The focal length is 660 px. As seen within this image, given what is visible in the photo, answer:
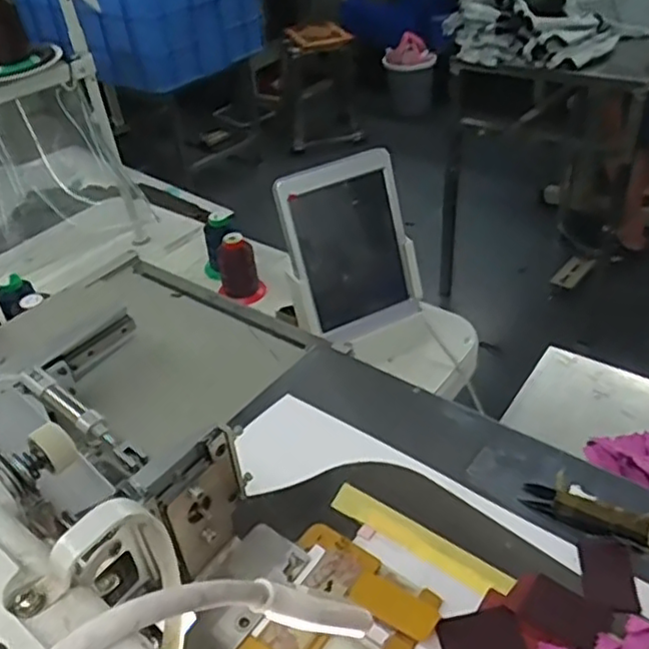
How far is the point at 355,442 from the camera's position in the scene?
1.868 ft

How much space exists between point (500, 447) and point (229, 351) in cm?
29.5

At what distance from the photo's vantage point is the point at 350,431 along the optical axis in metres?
0.579

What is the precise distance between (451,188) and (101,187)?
1450 millimetres

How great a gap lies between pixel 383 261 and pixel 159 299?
0.274 m

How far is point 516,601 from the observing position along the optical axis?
44.2 centimetres

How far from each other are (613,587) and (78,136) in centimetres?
90.1

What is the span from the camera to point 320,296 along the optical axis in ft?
2.554

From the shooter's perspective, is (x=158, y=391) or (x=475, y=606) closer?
(x=475, y=606)

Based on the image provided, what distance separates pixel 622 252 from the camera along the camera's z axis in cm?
217.8

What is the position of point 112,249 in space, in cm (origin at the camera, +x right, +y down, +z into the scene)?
(-35.3, -12.4, 109.3)

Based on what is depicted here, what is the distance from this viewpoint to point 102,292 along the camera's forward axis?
791 millimetres

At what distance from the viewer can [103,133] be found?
102.1 cm

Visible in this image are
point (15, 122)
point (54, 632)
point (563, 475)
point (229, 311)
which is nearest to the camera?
point (54, 632)

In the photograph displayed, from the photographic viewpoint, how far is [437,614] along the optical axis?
43.2 cm

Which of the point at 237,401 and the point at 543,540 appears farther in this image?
the point at 237,401

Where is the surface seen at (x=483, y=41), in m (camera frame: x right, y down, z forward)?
(0.450, -0.802, 1.857)

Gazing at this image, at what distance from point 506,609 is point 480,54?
1784 millimetres

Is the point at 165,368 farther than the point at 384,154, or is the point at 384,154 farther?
the point at 384,154

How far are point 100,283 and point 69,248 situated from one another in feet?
0.968

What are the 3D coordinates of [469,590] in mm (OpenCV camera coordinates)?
(100, 183, 452)

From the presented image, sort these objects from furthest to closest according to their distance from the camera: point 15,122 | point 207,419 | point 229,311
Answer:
point 15,122
point 229,311
point 207,419
